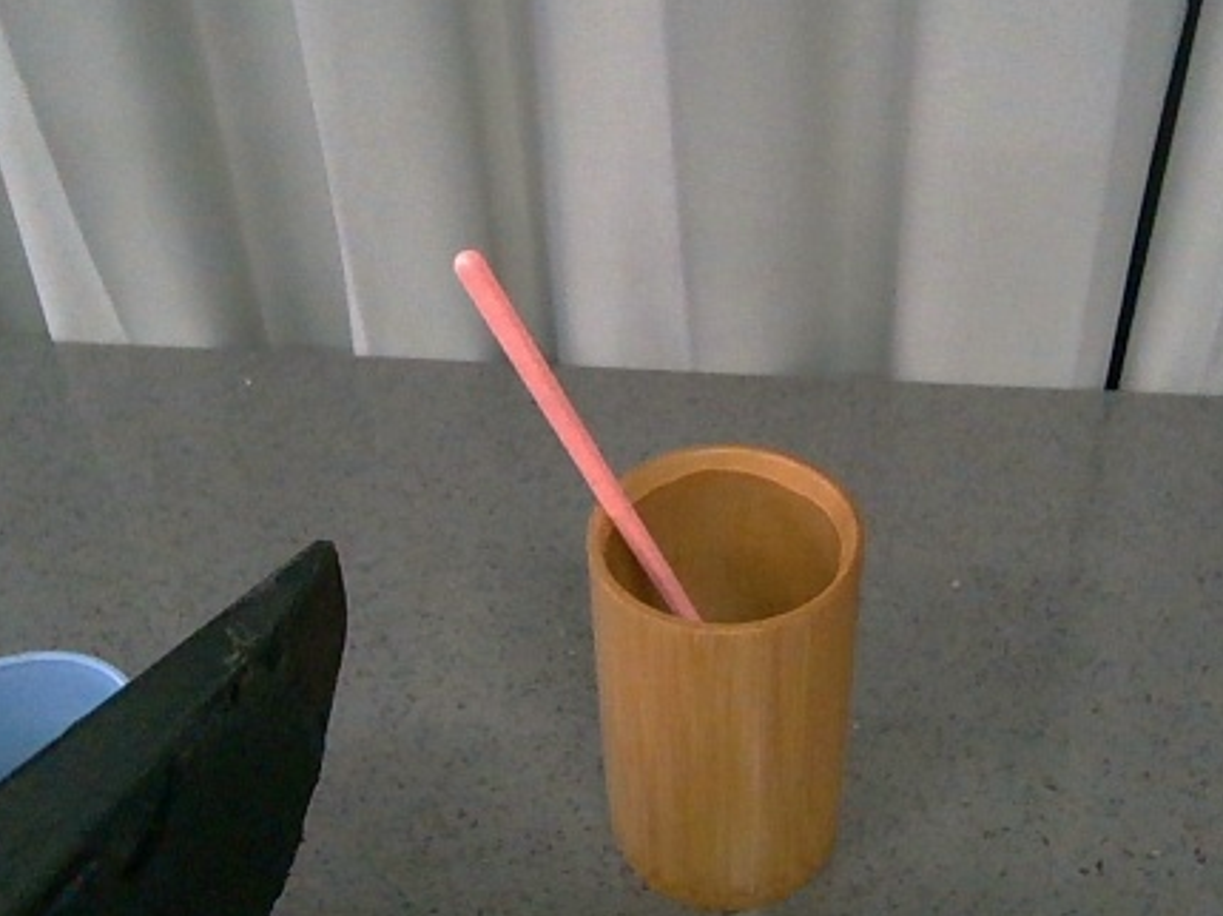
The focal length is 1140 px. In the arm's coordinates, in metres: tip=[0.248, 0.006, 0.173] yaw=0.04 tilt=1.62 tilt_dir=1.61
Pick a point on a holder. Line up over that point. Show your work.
Holder: at (726, 681)
Where the gripper would land: below the picture
Offset right in the picture ~ -0.004 m
Offset up in the picture ~ 0.147 m
Picture right, in the arm's axes = (cos(yaw), sin(yaw)) = (cos(0.04), sin(0.04)) = (0.999, 0.040)
Picture up, in the arm's axes = (-sin(yaw), cos(yaw)) = (-0.040, 0.999)
Move = offset right * picture right + offset up * picture up = -0.004 * (0.999, 0.040) + 0.147 * (-0.040, 0.999) = (-0.010, 0.147) m
Goal = tip + move = (0.248, 0.006) + (-0.010, 0.147) = (0.238, 0.153) m
Distance to move = sqrt((-0.010)**2 + 0.147**2) = 0.147 m
Already lined up (within 0.02 m)? 0.147 >= 0.02, so no
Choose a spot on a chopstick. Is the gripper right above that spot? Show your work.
Chopstick: at (564, 416)
Where the gripper would land: below the picture
Offset right in the picture ~ -0.048 m
Offset up in the picture ~ 0.194 m
Picture right, in the arm's axes = (cos(yaw), sin(yaw)) = (cos(0.04), sin(0.04)) = (0.999, 0.040)
Picture up, in the arm's axes = (-sin(yaw), cos(yaw)) = (-0.040, 0.999)
Move = offset right * picture right + offset up * picture up = -0.048 * (0.999, 0.040) + 0.194 * (-0.040, 0.999) = (-0.056, 0.192) m
Goal = tip + move = (0.248, 0.006) + (-0.056, 0.192) = (0.192, 0.198) m
Distance to move = sqrt((-0.056)**2 + 0.192**2) = 0.200 m
Lined up (within 0.02 m)? 0.200 >= 0.02, so no
